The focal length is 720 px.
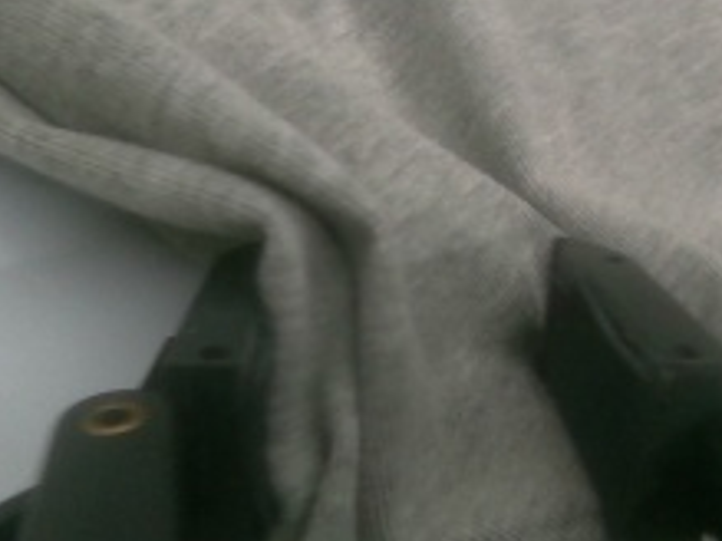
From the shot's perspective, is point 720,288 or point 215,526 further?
point 720,288

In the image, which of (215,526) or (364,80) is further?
(364,80)

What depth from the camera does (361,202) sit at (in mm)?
79

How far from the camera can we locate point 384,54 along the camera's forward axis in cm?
9.2

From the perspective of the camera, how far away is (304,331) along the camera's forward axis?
0.255 feet

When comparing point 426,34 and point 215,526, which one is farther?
point 426,34

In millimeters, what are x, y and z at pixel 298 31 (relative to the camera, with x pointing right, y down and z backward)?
(-8, -29, -87)

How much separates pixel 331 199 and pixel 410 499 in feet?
0.112

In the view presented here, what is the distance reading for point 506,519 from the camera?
80mm

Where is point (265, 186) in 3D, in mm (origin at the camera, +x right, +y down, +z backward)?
(-11, -9, -79)

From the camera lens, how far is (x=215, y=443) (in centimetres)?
6.6

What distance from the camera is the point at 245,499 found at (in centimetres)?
6.6

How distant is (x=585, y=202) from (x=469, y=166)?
0.017 m

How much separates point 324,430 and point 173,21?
1.94 inches

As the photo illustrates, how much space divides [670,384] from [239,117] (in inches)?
1.99

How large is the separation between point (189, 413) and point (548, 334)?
4.3 cm

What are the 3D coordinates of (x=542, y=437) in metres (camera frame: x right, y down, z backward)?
(0.021, 0.019, -0.084)

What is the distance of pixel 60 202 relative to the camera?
0.086 meters

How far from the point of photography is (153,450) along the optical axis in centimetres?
5.9

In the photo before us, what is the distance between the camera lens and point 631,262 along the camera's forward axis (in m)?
0.084
